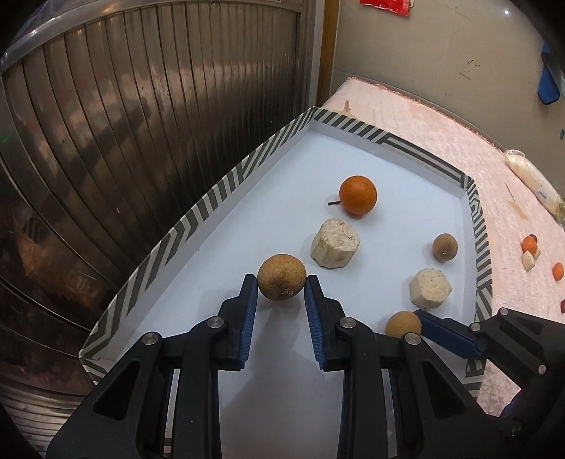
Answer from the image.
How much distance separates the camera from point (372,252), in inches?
about 6.3 inches
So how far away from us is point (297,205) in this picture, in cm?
about 18.5 centimeters
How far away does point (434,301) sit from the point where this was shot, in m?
about 0.117 meters
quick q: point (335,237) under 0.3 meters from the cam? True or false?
true
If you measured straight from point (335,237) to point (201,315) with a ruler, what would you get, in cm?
about 10.2 centimeters
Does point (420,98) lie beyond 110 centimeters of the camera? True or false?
false
